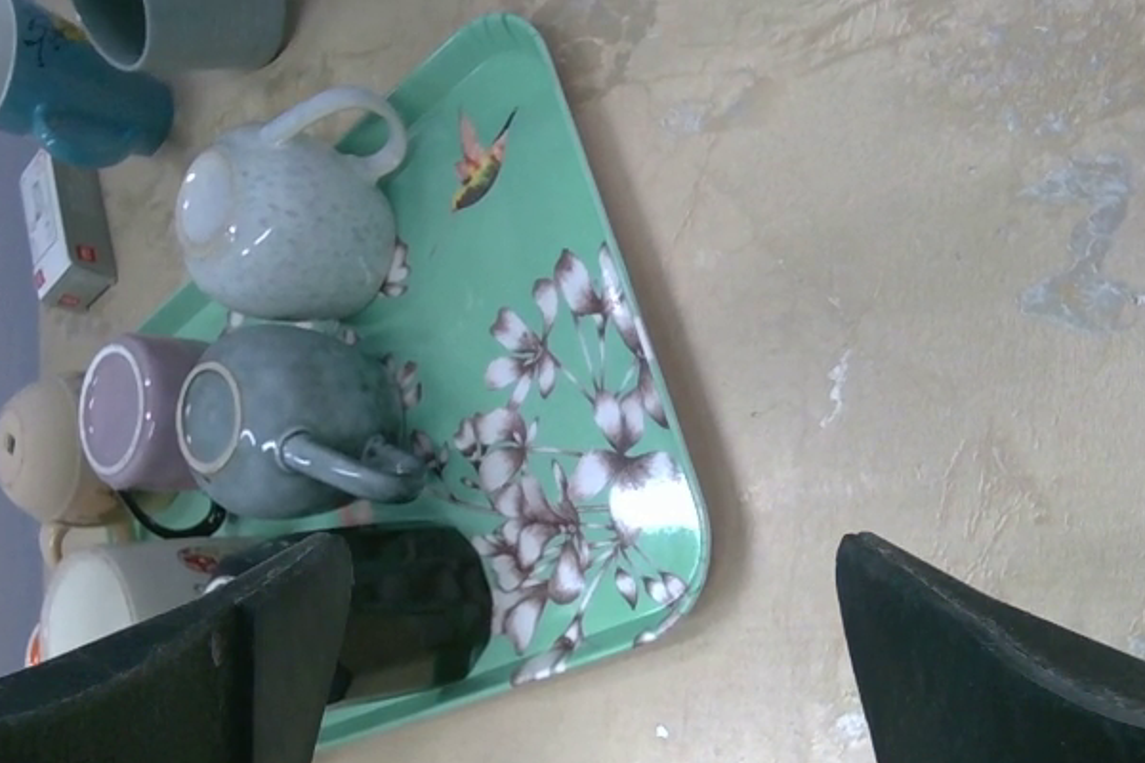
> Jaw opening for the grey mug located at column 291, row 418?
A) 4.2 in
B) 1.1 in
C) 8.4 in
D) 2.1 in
A)
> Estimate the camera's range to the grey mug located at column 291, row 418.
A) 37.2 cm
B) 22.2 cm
A)
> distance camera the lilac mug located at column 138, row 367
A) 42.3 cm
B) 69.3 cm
A)
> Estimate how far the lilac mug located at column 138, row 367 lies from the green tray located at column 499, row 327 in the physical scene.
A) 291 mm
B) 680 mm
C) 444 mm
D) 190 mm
D)
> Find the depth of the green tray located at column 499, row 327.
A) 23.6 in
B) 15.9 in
B)
